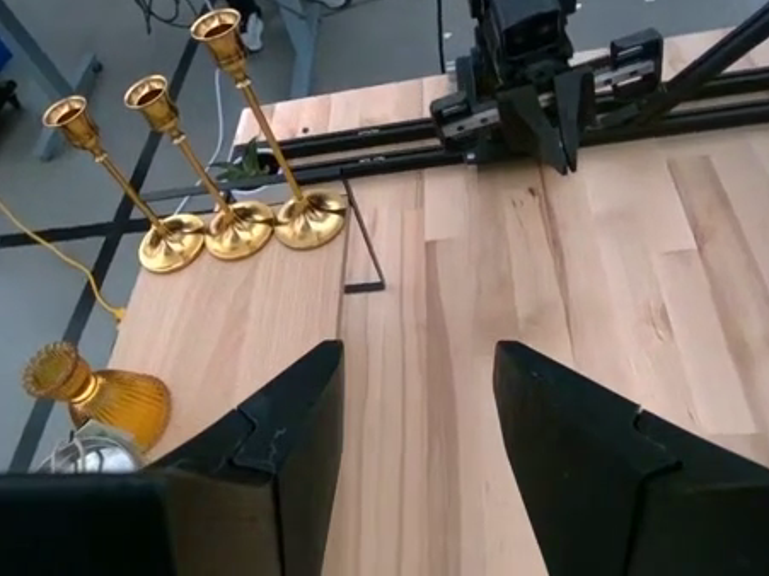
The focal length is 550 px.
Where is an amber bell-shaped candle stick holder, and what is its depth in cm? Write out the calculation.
Position in the image: (116, 397)
Edges: (26, 366), (167, 422)
Size in pixels = √((167 − 26)² + (422 − 366)²) = 152 px
Actual size ≈ 10.2 cm
Depth = focal length × actual size / size in pixels = 550 × 10.2 / 152 = 36.9 cm
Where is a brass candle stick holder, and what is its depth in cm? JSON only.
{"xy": [241, 227], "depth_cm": 49.7}
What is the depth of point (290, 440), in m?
0.067
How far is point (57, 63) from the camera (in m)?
2.943
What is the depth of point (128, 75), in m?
2.714
